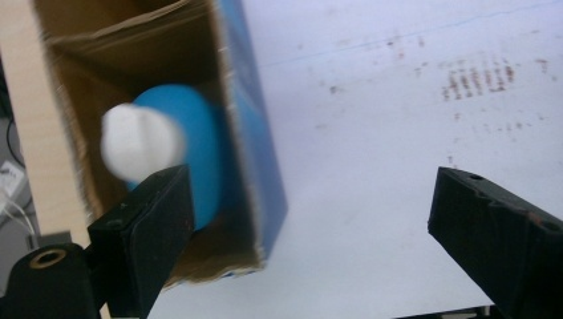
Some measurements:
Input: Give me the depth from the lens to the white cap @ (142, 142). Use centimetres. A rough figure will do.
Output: About 12 cm.
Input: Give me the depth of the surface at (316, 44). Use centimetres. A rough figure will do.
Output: About 31 cm.
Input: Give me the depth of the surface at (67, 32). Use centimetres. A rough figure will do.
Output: About 17 cm.
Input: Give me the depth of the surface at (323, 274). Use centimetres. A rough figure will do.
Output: About 32 cm.
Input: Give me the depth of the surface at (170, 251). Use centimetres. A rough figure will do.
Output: About 8 cm.
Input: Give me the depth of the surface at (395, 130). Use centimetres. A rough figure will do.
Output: About 31 cm.
